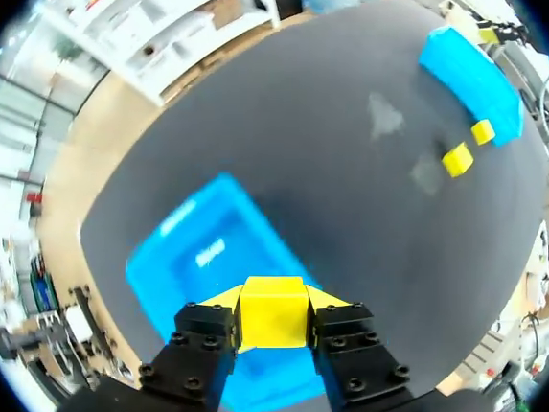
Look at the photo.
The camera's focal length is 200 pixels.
* **pixel (171, 124) or the yellow cube at (271, 311) in front:** the yellow cube at (271, 311)
* **pixel (195, 234) z-depth:** 9 in
* **pixel (339, 164) observed depth:** 9 in
* **pixel (148, 123) depth estimate:** 47 in
* **proximity winner pixel (125, 209) vs pixel (340, 135):** pixel (340, 135)
